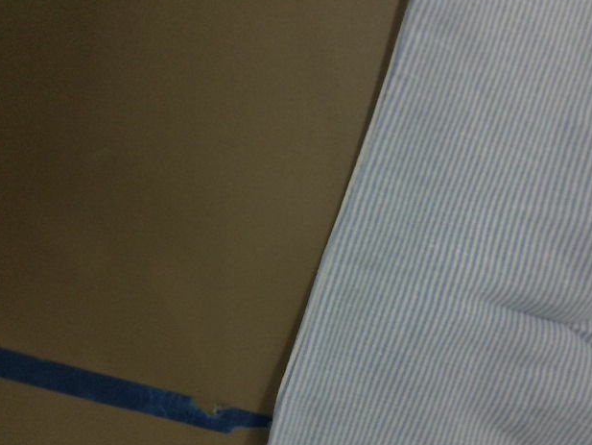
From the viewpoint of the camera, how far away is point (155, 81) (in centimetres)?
15.2

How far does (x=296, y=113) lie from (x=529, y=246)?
99 millimetres

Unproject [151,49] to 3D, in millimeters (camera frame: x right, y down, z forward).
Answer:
(-49, -58, 151)

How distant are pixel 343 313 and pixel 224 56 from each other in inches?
3.94

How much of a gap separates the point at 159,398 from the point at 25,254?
68 mm

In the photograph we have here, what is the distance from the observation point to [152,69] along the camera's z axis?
0.496 feet

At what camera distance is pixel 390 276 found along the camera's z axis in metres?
0.16

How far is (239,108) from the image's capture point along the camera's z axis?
6.14 inches

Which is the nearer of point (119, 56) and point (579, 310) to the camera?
point (119, 56)

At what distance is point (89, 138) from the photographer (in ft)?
0.49

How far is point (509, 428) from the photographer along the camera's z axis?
172mm

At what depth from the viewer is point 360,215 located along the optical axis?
0.529 ft

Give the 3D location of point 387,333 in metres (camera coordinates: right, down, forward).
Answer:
(0.034, 0.041, 0.164)

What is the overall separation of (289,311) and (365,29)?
105mm

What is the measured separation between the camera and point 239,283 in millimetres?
160

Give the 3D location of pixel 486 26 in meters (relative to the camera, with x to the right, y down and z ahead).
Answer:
(0.070, -0.072, 0.164)

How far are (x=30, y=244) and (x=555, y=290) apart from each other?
18.8 cm

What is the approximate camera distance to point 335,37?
0.16 meters

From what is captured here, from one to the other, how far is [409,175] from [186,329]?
3.83 inches
